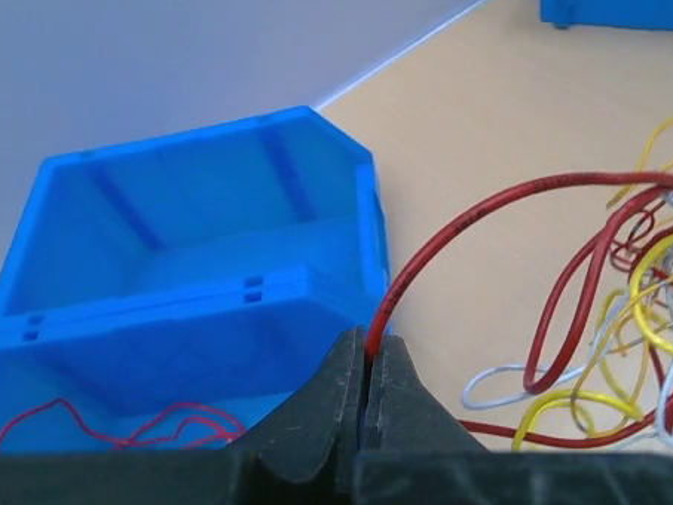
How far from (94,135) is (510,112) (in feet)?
1.17

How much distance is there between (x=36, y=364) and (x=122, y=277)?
13.7 centimetres

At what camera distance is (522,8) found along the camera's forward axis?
0.61 m

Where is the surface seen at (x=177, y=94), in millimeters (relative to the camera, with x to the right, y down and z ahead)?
(-133, -134, 514)

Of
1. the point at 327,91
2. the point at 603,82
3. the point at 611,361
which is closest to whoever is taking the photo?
the point at 611,361

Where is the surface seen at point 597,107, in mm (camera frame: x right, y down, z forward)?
(232, -129, 501)

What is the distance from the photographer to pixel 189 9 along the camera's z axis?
1.572 feet

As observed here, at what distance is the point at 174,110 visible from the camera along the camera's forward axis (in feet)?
1.71

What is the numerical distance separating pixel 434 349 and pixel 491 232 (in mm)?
110

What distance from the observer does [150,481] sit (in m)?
0.03

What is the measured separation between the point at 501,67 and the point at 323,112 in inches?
7.13

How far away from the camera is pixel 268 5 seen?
513 millimetres

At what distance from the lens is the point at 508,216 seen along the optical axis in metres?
0.45

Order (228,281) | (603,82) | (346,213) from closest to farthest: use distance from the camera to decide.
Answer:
(228,281)
(346,213)
(603,82)

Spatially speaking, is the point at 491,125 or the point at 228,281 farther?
the point at 491,125

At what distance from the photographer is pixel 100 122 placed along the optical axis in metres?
0.49

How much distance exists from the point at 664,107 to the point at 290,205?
33.2 cm

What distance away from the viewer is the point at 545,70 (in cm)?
54.6

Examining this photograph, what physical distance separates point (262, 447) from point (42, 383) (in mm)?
346

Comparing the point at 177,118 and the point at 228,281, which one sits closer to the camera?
the point at 228,281

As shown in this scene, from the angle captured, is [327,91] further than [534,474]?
Yes

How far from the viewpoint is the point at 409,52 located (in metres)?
0.61

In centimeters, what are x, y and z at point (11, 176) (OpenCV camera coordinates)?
(-25.0, -5.8, 47.7)
